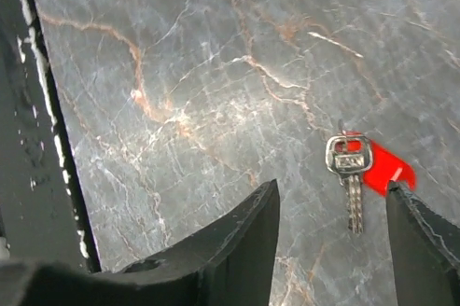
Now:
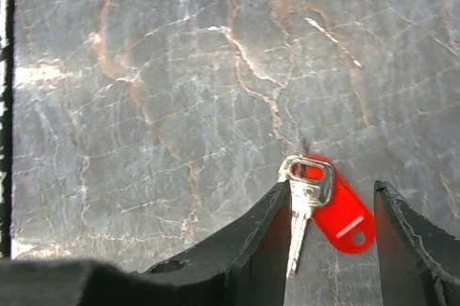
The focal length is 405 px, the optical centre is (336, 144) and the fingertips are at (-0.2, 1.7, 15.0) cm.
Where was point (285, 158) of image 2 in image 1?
[326, 141]
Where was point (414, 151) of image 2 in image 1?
[422, 107]
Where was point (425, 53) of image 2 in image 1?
[407, 34]
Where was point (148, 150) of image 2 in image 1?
[210, 171]
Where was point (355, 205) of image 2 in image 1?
[392, 160]
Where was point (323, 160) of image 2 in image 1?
[357, 133]
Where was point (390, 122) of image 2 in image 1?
[398, 92]
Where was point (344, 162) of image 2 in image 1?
[373, 132]
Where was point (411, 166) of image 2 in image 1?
[424, 119]
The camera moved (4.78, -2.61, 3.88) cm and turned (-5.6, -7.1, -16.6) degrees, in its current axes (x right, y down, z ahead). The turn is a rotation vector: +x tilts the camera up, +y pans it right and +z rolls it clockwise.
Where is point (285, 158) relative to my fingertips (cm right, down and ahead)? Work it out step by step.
In image 1: (326, 141)
Lens distortion: small
With the camera's turn undone = (326, 141) rotated by (5.6, 7.1, 16.6) degrees = (383, 106)
Disparity in x = 383 - 285 = 98 px
Pixels from centre = 383 - 336 = 47 px
Depth = (focal length × move right - pixels from centre × move ahead) / disparity = (405 × 4.78 - 47 × 3.88) / 98 = (1935.9 - 182.36) / 98 = 1753.54 / 98 = 17.9 cm
Right of the camera = (x - centre x) × depth / focal length = (285 - 336) × 17.9 / 405 = -2.3 cm
Down from the camera = (y - centre y) × depth / focal length = (158 - 144) × 17.9 / 405 = 0.6 cm
Offset = (right, down, depth) - fingertips = (-2.3, 0.6, 17.9) - (-0.2, 1.7, 15.0) = (-2.1, -1.1, 2.9) cm
Between the fingers? no
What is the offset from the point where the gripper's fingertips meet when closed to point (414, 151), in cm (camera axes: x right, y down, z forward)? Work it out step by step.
In image 1: (422, 107)
Lens distortion: small
With the camera's turn undone = (422, 107) rotated by (5.6, 7.1, 16.6) degrees = (490, 100)
Disparity in x = 490 - 414 = 76 px
Pixels from centre = 490 - 336 = 154 px
Depth = (focal length × move right - pixels from centre × move ahead) / disparity = (405 × 4.78 - 154 × 3.88) / 76 = (1935.9 - 597.52) / 76 = 1338.38 / 76 = 17.6 cm
Right of the camera = (x - centre x) × depth / focal length = (414 - 336) × 17.6 / 405 = 3.4 cm
Down from the camera = (y - centre y) × depth / focal length = (151 - 144) × 17.6 / 405 = 0.3 cm
Offset = (right, down, depth) - fingertips = (3.4, 0.3, 17.6) - (-0.2, 1.7, 15.0) = (3.6, -1.4, 2.6) cm
Between the fingers? no
